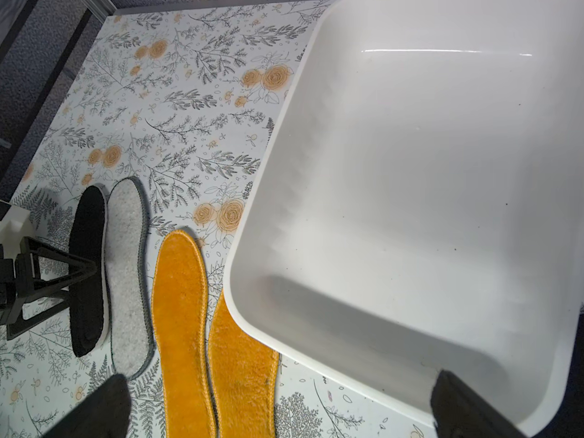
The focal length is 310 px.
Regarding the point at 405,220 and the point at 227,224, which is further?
the point at 227,224

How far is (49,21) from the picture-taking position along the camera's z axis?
58.0 cm

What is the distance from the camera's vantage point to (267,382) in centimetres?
29.6

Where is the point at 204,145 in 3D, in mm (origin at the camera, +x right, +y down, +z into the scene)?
(-126, -97, 428)

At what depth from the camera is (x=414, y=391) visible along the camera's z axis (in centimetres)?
22.6

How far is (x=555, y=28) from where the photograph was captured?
0.925 ft

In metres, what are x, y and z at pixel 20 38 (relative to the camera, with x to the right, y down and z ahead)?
(-0.511, -0.315, 0.547)

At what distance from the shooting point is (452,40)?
0.34 meters

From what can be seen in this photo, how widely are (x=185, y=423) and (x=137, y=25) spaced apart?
639mm

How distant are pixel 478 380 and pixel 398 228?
0.13 meters

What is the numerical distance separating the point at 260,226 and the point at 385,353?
0.16 m

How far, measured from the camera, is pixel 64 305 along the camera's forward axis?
0.40 metres

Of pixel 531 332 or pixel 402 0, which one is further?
pixel 402 0

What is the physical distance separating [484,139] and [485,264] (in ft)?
0.38

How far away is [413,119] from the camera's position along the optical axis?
33.8 cm

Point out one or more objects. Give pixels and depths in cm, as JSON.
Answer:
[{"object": "black insole", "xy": [88, 234], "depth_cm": 43.5}]

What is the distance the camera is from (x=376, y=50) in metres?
0.37

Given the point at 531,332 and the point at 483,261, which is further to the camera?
the point at 483,261
